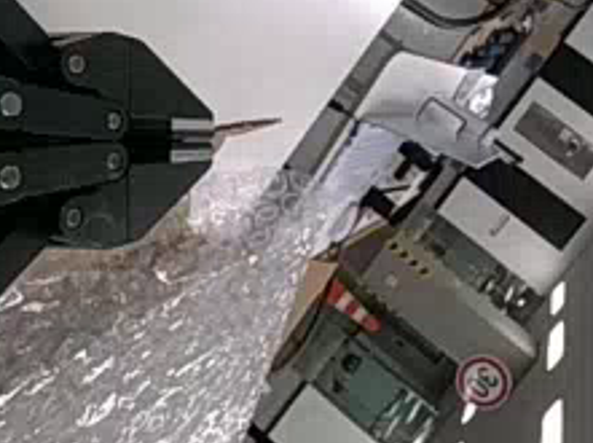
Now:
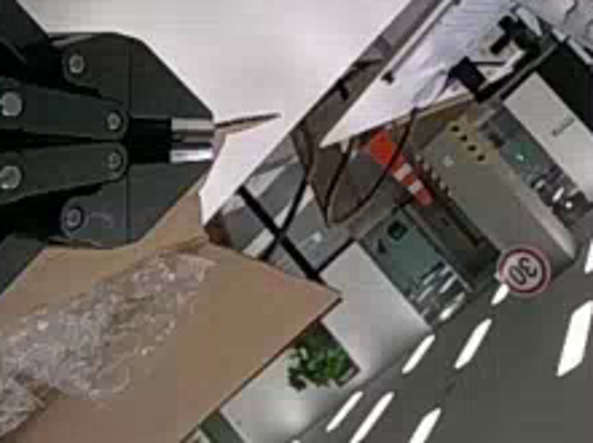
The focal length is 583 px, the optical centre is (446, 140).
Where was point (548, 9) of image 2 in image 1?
[440, 131]
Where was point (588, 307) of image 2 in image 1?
[557, 407]
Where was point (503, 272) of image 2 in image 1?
[463, 387]
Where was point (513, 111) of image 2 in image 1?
[449, 218]
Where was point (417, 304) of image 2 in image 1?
[384, 442]
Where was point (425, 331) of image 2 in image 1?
out of view
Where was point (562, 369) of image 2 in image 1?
out of view
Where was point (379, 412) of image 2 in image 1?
out of view
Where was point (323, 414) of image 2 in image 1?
out of view
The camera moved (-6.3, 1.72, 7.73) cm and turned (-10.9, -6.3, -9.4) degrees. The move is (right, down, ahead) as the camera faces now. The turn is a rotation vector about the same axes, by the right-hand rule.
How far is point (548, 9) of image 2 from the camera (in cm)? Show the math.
In image 1: (440, 131)
Lens distortion: small
Corrected for the turn = (440, 131) rotated by (10.9, 6.3, 9.4) degrees = (516, 23)
Disparity in x = 516 - 548 = -32 px
Pixels from centre = 516 - 446 = 70 px
Depth = (focal length * move right - pixels from centre * move ahead) / disparity = (583 * (-6.3) - 70 * 7.73) / (-32) = (-3672.9 - 541.1) / (-32) = -4214 / (-32) = 131.7 cm
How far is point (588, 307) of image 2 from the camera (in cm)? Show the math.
In image 1: (557, 407)
Lens distortion: small
Corrected for the turn = (557, 407) rotated by (10.9, 6.3, 9.4) degrees = (580, 305)
Disparity in x = 580 - 588 = -8 px, too small to triangulate
Depth by eye ≈ 606.6 cm
